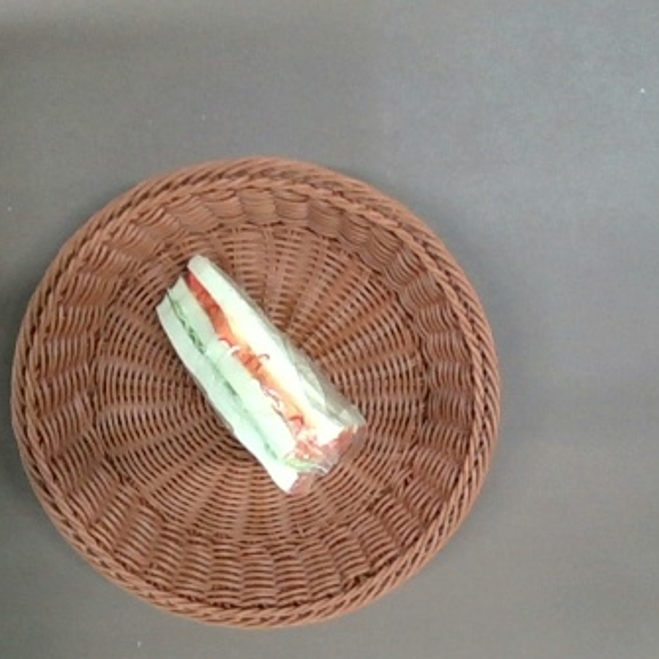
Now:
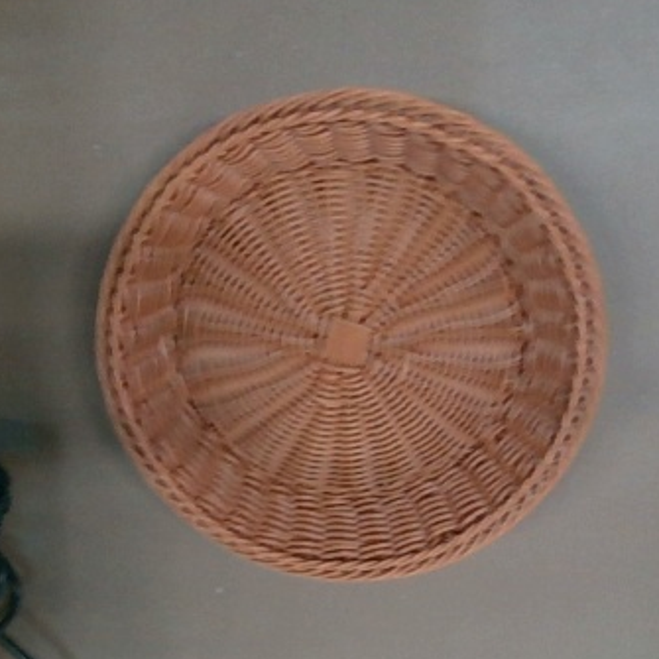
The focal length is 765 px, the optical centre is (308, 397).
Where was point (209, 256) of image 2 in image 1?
[123, 314]
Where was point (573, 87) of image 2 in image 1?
[461, 157]
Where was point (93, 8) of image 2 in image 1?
[6, 78]
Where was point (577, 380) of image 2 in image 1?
[476, 426]
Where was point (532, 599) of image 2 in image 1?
[445, 636]
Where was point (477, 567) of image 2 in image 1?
[391, 608]
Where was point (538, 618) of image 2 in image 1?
[451, 655]
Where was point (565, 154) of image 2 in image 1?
[457, 217]
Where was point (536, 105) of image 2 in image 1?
[428, 172]
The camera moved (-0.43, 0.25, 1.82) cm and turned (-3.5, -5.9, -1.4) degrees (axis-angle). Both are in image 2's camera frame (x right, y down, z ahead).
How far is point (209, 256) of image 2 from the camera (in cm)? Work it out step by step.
Match in image 1: (123, 314)
Lens distortion: small
Corrected for the turn = (123, 314) rotated by (3.5, 5.9, 1.4) degrees = (206, 265)
Shift in y = 265 - 256 = 9 px, too small to triangulate
Depth by eye ≈ 47.2 cm
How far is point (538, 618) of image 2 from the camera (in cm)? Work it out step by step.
Match in image 1: (451, 655)
Lens distortion: small
Corrected for the turn = (451, 655) rotated by (3.5, 5.9, 1.4) degrees = (525, 614)
Shift in x = 525 - 538 = -13 px
Pixels from centre = 525 - 308 = 217 px
Depth = (focal length × move right - pixels from centre × move ahead) / shift = (765 × (-0.43) - 217 × 1.82) / (-13) = (-328.95 - 394.94) / (-13) = -723.89 / (-13) = 55.7 cm
